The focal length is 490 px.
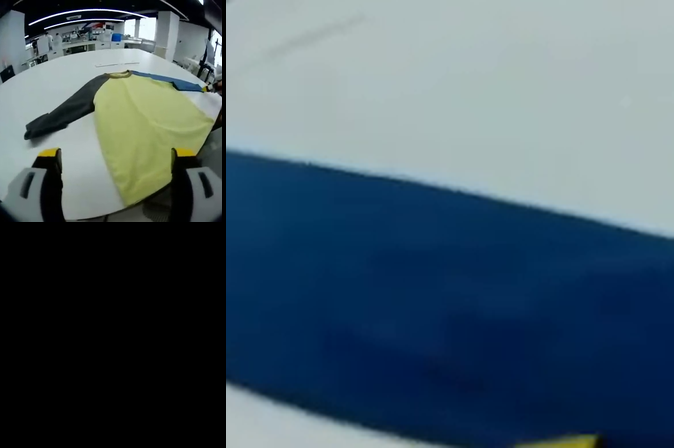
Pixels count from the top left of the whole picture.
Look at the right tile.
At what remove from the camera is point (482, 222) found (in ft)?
0.635

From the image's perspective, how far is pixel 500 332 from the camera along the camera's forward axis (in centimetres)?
15.5

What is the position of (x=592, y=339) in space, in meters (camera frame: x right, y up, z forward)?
(0.042, -0.036, 0.140)

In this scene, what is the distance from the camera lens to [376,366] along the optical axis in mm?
165

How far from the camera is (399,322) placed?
17.4 centimetres

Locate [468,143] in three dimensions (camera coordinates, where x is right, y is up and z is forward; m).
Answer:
(0.008, 0.039, 0.238)

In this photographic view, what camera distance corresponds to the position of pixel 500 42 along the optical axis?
311mm

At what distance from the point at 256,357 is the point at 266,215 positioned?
0.091m

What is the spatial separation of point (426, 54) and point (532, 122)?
138 mm

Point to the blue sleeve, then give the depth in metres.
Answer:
[445, 315], 0.168 metres

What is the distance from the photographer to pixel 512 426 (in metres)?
0.133

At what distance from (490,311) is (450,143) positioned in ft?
0.355

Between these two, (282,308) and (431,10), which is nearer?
(282,308)

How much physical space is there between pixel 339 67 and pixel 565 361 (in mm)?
318

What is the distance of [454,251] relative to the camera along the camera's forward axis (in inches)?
7.37

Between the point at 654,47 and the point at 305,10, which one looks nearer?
the point at 654,47

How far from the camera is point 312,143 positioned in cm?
30.1

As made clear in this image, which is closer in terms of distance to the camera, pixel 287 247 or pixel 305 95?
pixel 287 247
